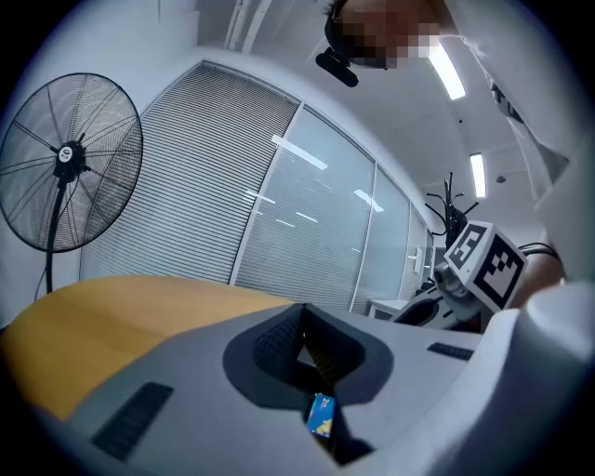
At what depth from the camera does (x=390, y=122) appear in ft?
5.358

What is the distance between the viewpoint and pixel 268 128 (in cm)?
90.1

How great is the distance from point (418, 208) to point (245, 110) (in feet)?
9.748

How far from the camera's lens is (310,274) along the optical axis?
3.389ft

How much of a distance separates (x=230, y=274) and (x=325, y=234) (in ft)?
2.453

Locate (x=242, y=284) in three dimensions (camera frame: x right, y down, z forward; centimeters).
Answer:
(-34.8, 30.5, 80.6)

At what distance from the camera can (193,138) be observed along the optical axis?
26.39 inches

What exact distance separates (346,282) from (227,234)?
1045 mm

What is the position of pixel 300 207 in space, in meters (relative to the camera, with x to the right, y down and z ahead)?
(0.015, -0.203, 1.004)

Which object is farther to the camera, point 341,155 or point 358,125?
point 358,125

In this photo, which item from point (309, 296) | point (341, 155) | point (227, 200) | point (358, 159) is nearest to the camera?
point (227, 200)

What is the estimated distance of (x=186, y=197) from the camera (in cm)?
67.4

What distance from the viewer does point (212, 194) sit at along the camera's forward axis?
74.5cm

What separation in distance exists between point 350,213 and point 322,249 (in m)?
0.454

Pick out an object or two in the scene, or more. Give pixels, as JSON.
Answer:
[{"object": "bandage box", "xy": [321, 416]}]

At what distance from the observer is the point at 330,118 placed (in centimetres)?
115.9

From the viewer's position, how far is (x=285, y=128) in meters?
0.967

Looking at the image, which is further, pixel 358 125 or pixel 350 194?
pixel 358 125
